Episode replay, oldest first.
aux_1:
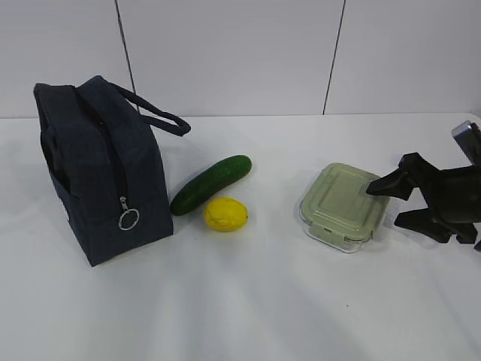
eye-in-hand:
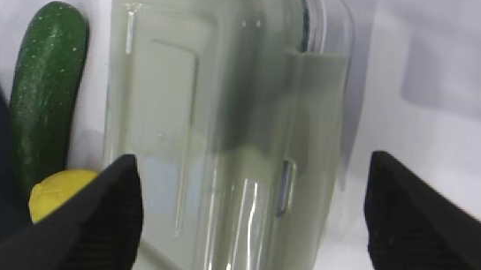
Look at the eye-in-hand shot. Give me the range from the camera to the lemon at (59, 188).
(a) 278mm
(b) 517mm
(a)

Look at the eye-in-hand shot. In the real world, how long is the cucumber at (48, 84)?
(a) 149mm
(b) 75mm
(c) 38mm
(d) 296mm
(a)

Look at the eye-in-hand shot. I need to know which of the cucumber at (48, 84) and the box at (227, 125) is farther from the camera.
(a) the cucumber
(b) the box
(a)

